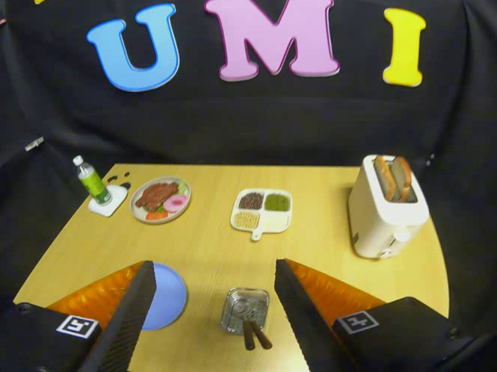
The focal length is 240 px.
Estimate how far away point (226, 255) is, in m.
0.547
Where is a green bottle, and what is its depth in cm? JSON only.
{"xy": [88, 176], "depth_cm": 70.8}
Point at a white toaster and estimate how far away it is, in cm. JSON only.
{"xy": [387, 221], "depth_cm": 34.7}
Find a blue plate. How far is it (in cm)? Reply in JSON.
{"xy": [168, 303], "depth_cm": 44.7}
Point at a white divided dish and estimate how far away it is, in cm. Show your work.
Location: (271, 219)
Endpoints: (232, 212), (291, 217)
Apparent size = sqrt((291 - 232)^2 + (217 - 212)^2) = 59 px
True size: about 15.7 cm
Depth = focal length * true size / apparent size = 240 * 15.7 / 59 = 63.9 cm
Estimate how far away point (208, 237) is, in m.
0.604
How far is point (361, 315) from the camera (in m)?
0.066
